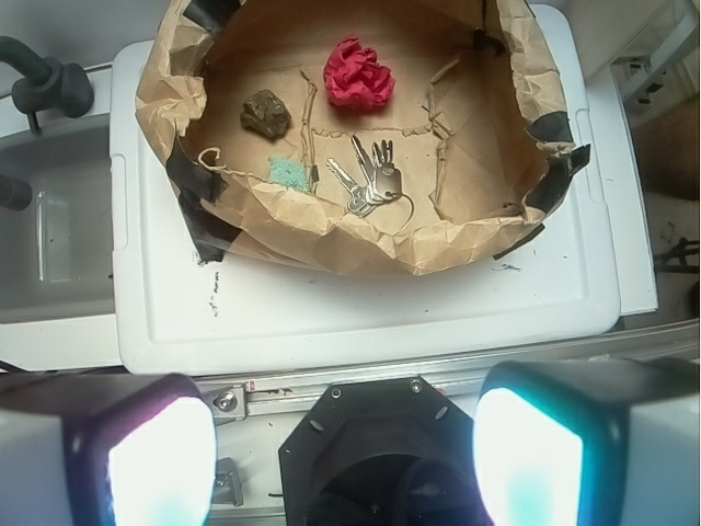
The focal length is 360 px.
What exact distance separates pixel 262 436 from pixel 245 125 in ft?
0.88

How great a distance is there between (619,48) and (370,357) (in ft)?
1.17

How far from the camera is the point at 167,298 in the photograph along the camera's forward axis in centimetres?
31.2

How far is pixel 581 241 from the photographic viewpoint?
320 mm

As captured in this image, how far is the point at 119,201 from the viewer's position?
0.32 m

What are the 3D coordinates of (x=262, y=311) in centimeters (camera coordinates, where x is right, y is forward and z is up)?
(-6.1, 31.2, -3.8)

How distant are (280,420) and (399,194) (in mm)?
218

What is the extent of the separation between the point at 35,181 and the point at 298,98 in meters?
0.27

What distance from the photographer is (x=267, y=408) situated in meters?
0.30

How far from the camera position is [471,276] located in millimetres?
317

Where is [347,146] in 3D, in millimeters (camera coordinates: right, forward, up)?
(13, 315, 107)

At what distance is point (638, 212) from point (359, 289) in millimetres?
279

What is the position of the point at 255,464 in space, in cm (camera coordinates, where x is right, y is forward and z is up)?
(-6.6, 30.1, -16.6)

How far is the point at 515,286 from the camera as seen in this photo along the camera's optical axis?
0.32 meters

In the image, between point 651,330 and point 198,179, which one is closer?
point 198,179

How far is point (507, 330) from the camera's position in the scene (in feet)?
1.03

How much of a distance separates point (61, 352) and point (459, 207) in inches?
14.78

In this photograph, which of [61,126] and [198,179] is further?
[61,126]

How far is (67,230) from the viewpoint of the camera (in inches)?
12.70

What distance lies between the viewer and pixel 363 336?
1.020 ft
